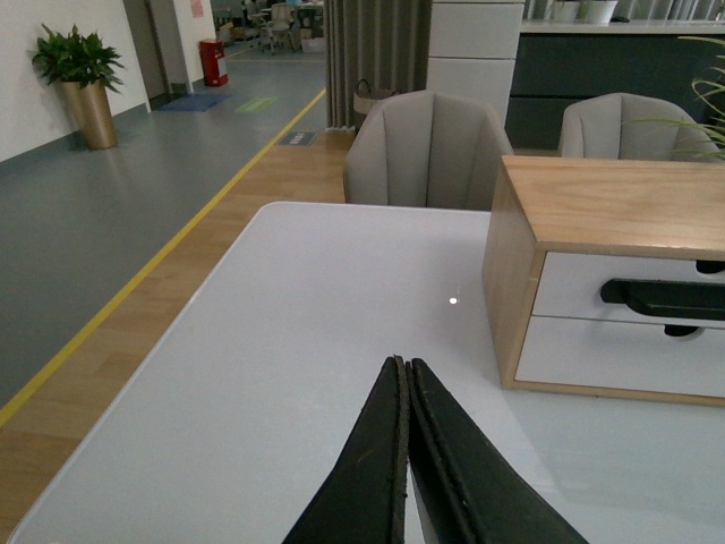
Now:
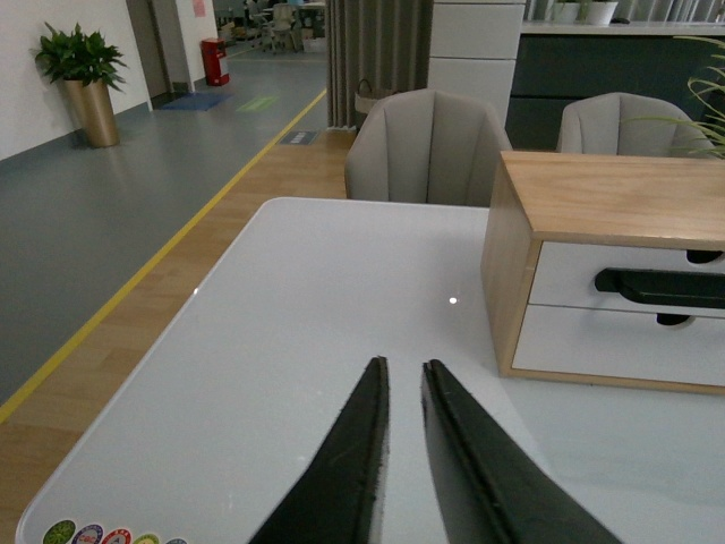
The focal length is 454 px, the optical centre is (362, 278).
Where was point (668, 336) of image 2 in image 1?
[676, 347]
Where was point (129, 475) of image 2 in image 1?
[121, 494]
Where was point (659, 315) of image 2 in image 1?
[667, 327]
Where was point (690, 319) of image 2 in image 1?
[699, 330]
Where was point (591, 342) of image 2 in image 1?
[597, 354]
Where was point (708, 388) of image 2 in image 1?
[717, 399]
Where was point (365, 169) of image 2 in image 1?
[364, 172]
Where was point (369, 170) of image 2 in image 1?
[368, 173]
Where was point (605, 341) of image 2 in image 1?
[611, 353]
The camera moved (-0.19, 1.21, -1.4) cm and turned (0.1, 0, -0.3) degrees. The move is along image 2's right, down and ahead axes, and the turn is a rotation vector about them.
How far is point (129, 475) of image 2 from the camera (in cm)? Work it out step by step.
Same point in image 1: (121, 494)
Lens distortion: small
With the camera's turn undone = (121, 494) rotated by (-0.1, 0, 0.3) degrees = (120, 494)
Parallax in y = 494 - 475 = 19 px
Pixels from centre = 494 - 278 = 216 px
Depth = (focal length * move down - pixels from centre * move ahead) / parallax = (454 * 1.21 - 216 * (-1.4)) / 19 = (549.34 - (-302.4)) / 19 = 851.74 / 19 = 44.8 cm
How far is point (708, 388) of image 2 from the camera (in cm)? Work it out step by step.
Same point in image 1: (717, 399)
Lens distortion: small
With the camera's turn undone = (717, 399) rotated by (-0.1, 0, 0.3) degrees = (717, 402)
Parallax in y = 402 - 388 = 14 px
Pixels from centre = 402 - 278 = 124 px
Depth = (focal length * move down - pixels from centre * move ahead) / parallax = (454 * 1.21 - 124 * (-1.4)) / 14 = (549.34 - (-173.6)) / 14 = 722.94 / 14 = 51.6 cm
